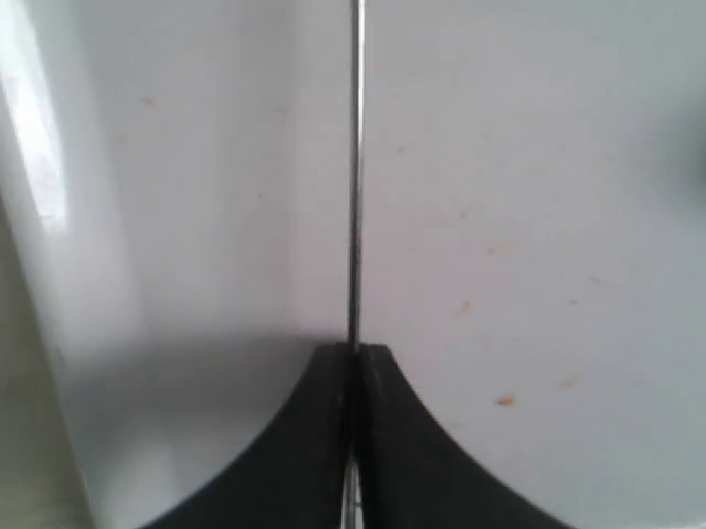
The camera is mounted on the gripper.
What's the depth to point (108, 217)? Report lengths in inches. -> 4.5 inches
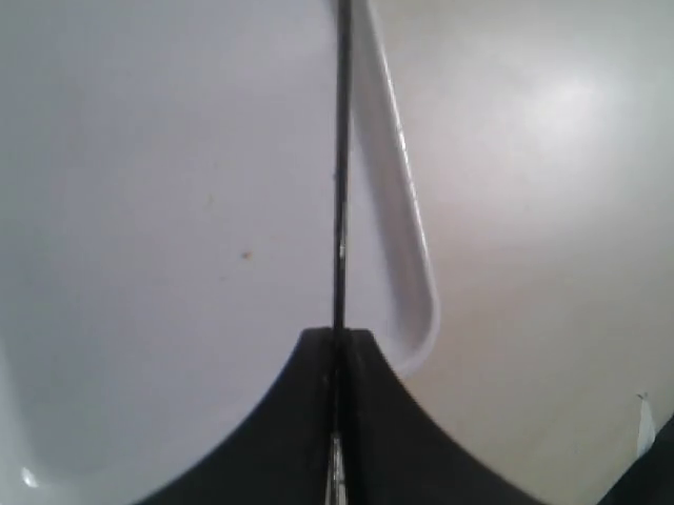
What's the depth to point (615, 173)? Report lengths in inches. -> 14.5 inches
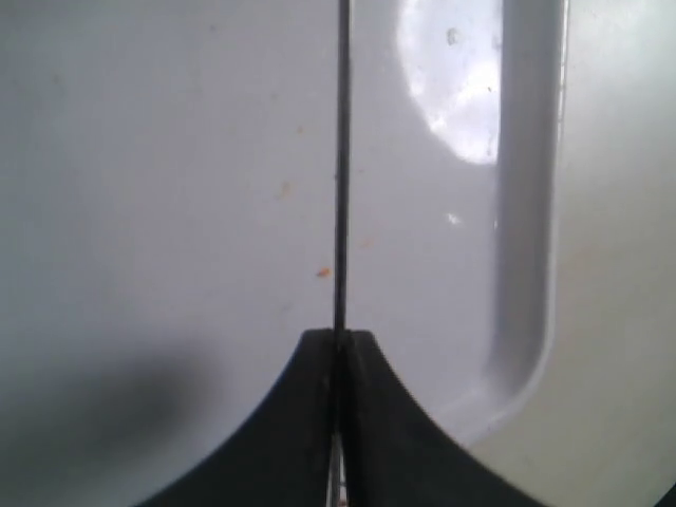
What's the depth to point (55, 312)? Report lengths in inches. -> 4.1 inches
